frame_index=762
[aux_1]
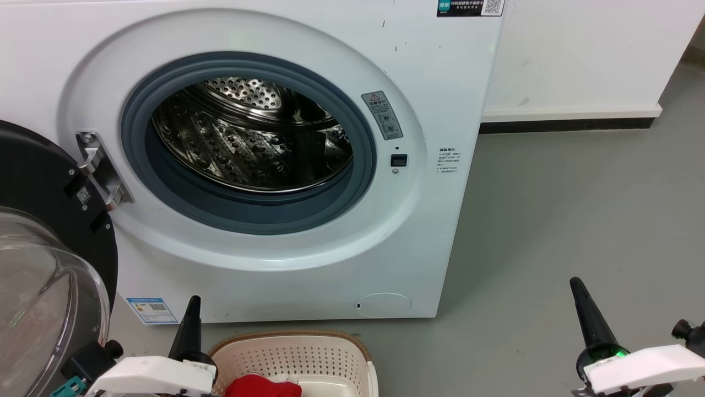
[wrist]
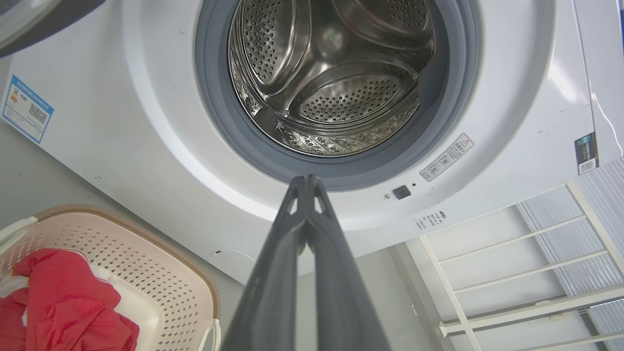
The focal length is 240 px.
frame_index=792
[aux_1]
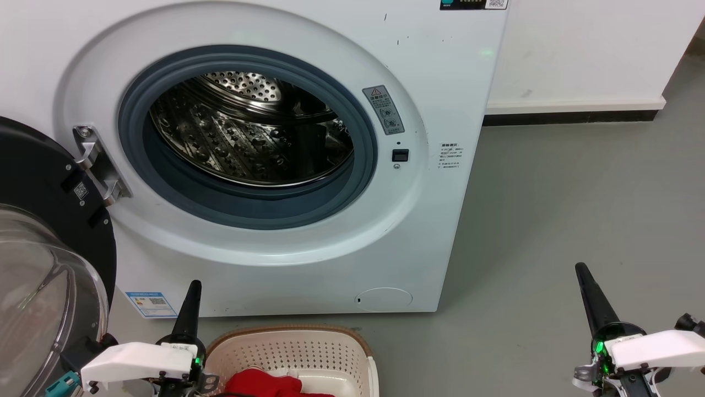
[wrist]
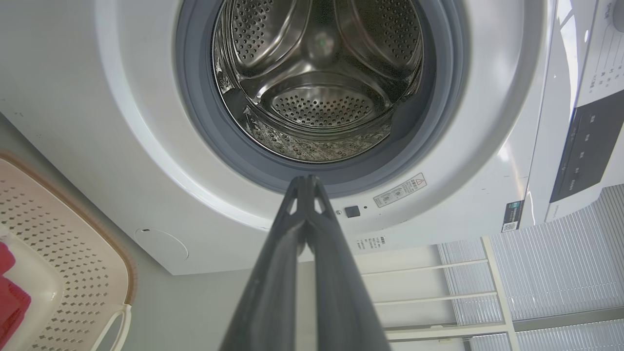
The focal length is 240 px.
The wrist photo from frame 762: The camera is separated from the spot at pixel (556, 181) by 13 in.
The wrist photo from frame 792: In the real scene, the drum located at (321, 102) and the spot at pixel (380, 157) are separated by 15 in, point to point.
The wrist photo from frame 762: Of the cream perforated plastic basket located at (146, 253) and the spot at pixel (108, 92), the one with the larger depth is the cream perforated plastic basket located at (146, 253).
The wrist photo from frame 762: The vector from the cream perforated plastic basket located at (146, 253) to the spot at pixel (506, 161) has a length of 22 in.
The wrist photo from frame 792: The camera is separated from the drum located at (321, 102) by 27 in.
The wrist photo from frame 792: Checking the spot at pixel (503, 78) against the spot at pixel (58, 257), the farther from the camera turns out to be the spot at pixel (58, 257).
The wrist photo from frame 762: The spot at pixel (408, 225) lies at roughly 16 in from the camera.
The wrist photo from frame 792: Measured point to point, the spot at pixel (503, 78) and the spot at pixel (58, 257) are 26 in apart.
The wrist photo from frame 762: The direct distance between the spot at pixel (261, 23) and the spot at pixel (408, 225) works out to 23 in.
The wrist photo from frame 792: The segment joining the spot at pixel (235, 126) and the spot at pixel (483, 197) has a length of 16 in.
